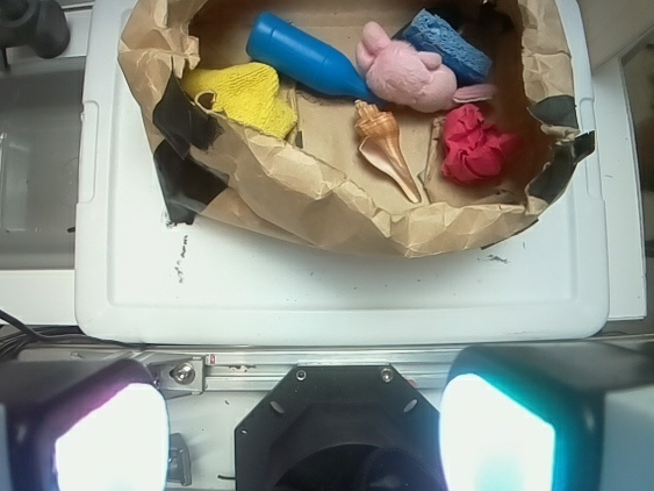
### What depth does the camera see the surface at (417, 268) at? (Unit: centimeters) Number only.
30.2

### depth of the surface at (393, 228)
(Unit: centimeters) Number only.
19.7

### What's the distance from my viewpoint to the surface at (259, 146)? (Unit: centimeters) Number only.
18.9

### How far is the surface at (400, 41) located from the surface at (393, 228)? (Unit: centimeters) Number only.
15.9

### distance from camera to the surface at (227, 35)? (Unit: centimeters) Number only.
30.3

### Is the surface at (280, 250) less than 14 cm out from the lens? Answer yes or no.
No.

